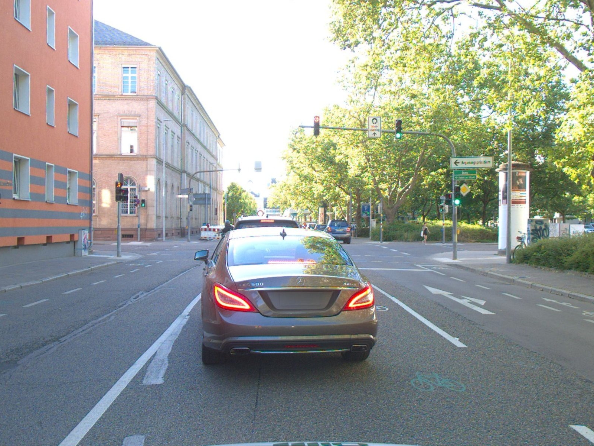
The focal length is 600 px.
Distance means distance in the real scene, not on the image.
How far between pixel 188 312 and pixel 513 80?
1532 centimetres

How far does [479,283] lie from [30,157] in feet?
49.4

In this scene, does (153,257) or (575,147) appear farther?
(153,257)

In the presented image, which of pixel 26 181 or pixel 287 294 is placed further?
pixel 26 181

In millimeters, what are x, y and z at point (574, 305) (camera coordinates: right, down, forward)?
(5580, 1581, 12138)

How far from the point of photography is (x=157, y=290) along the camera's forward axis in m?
13.7

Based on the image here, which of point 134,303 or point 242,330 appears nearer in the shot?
point 242,330

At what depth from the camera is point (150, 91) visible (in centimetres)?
4398

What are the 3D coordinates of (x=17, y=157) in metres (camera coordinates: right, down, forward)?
(-9.09, -2.04, 19.35)

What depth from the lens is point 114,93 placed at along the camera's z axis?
4385 centimetres

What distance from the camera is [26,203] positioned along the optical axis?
20.0 m

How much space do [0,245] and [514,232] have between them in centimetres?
2179

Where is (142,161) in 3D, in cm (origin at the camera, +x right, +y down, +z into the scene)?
(-1140, -428, 4397)

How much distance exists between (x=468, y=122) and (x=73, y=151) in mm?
32451

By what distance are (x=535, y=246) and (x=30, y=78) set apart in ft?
59.8

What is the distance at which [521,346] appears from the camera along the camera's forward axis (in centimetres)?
771

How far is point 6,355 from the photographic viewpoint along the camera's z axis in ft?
23.5

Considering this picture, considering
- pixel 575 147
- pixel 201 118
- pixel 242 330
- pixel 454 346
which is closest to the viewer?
pixel 242 330

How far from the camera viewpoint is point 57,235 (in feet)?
75.0

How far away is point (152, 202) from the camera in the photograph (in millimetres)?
43922

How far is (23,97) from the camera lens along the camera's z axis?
66.5 ft

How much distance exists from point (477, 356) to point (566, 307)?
5.77m

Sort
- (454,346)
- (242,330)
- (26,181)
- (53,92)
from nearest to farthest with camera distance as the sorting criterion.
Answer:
(242,330) → (454,346) → (26,181) → (53,92)
